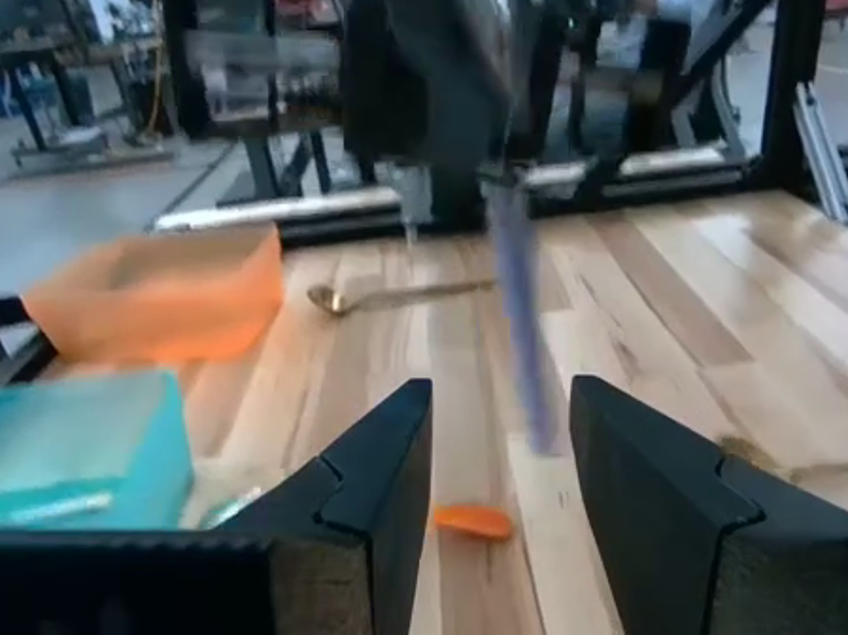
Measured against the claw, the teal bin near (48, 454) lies left.
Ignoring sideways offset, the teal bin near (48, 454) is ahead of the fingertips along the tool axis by 0.218 m.
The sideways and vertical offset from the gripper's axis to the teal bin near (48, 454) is 0.258 m left and 0.159 m down.
